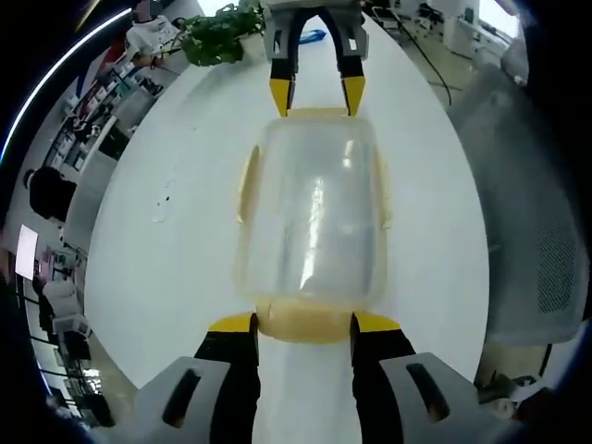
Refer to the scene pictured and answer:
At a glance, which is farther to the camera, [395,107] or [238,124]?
[238,124]

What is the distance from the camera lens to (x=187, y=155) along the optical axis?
39.2 cm

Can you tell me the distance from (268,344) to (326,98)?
0.449 meters

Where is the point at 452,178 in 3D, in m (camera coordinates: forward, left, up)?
(0.236, -0.237, 0.068)

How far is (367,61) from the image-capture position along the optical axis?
387 millimetres

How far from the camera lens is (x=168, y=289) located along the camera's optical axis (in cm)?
28.2

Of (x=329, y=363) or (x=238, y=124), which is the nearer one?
(x=329, y=363)

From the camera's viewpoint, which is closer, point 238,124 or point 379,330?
point 379,330

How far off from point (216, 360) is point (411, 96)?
49.1 centimetres

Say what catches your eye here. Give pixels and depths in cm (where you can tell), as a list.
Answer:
- side latches [246,185]
- white table [166,185]: 37.6 cm
- yellow end latch [305,324]: 11.1 cm
- clear container [313,217]

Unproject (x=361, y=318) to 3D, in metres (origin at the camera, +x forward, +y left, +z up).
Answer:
(0.096, -0.033, -0.054)

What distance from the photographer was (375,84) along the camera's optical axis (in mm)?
341

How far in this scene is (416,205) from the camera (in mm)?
238

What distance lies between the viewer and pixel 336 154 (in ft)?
0.767

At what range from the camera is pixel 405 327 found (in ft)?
0.624

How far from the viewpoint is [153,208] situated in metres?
0.365

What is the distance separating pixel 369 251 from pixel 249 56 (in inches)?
27.64

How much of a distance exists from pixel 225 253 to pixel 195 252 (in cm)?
6.4
